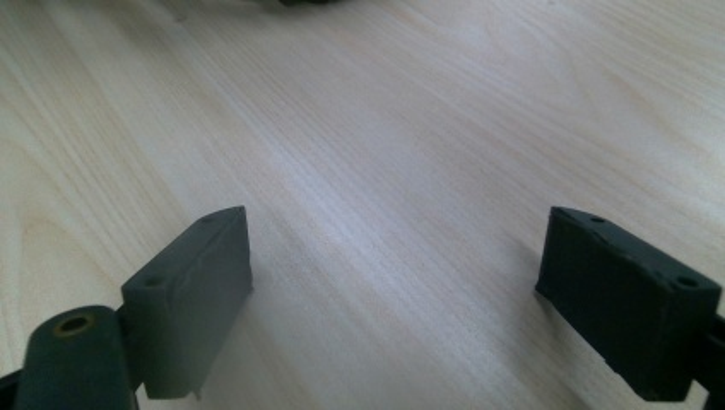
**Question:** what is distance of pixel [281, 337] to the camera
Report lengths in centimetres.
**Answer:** approx. 9.6 cm

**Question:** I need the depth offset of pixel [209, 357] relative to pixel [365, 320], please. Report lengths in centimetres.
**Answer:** approx. -2.6 cm

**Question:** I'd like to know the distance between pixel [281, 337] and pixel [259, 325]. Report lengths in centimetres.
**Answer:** approx. 0.7 cm

